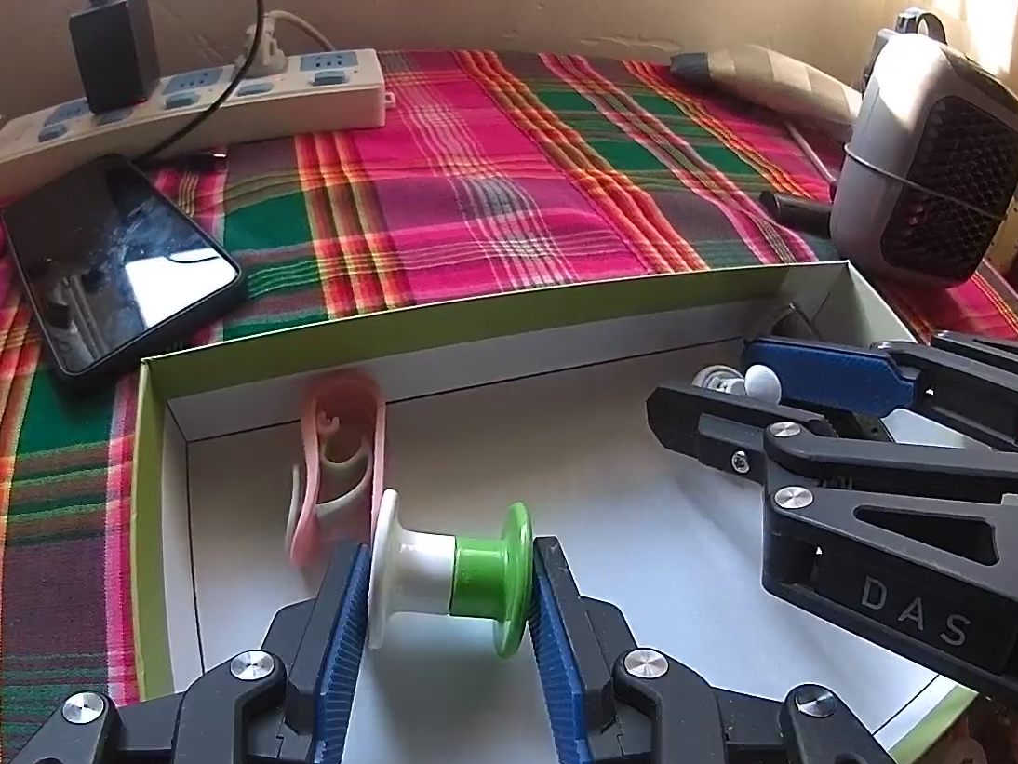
**narrower than 0.83 cm, the pink clip?
(A) Yes (B) No**
B

**the pink clip vs the white power strip, which is further away
(A) the white power strip (B) the pink clip**
A

**For this image, determine the depth of the black phone.
(A) 9 cm (B) 19 cm (C) 4 cm (D) 41 cm**
B

**Roughly how long would you say the pink clip is?
(A) 4 cm (B) 8 cm**
A

